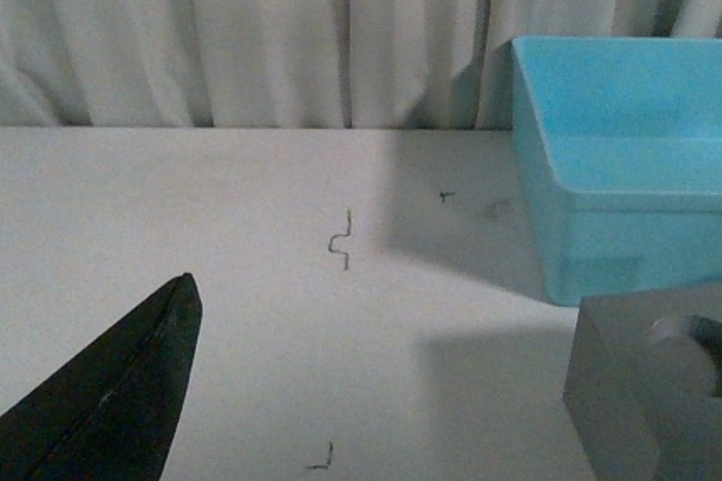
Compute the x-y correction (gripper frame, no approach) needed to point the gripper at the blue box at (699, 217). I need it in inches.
Right by 6.8 inches, down by 6.7 inches
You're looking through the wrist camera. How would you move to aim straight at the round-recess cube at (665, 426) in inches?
Right by 4.2 inches, down by 6.9 inches
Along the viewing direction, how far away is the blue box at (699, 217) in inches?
15.8 inches
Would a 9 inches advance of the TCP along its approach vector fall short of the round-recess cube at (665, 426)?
No
